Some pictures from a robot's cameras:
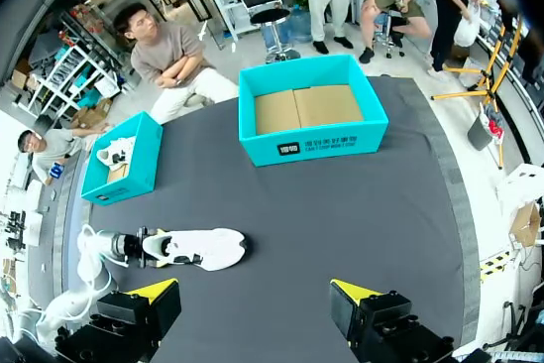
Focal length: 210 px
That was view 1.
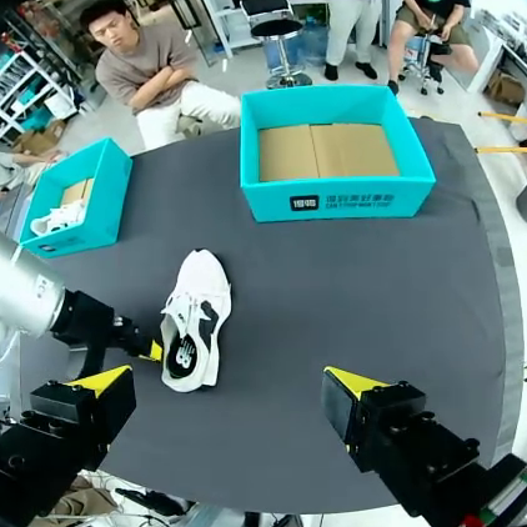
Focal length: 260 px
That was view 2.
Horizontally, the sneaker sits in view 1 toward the right.
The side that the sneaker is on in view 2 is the left.
